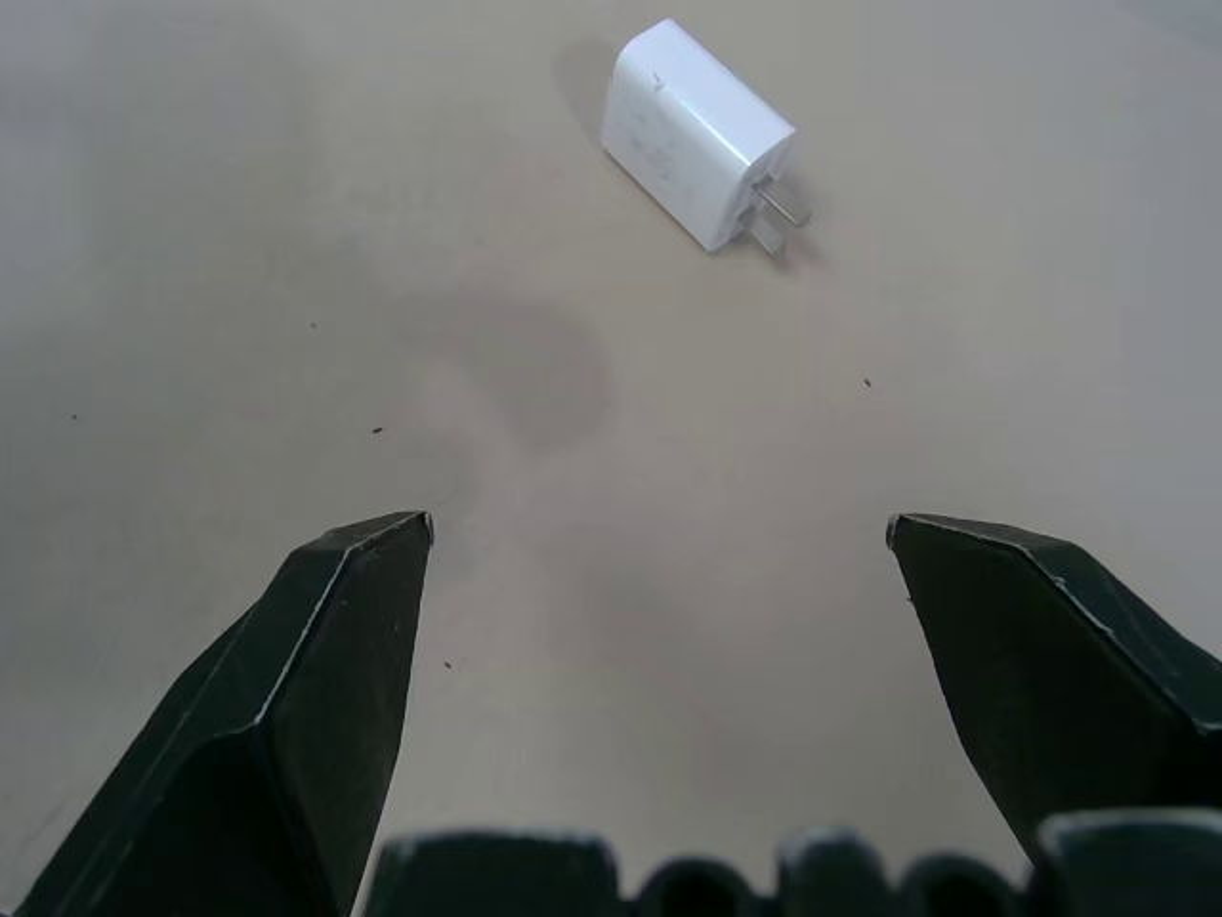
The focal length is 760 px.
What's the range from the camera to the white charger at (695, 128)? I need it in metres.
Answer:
0.191 m
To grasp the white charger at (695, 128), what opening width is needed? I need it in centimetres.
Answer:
3.8 cm
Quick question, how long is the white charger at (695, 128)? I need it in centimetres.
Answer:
6.5 cm
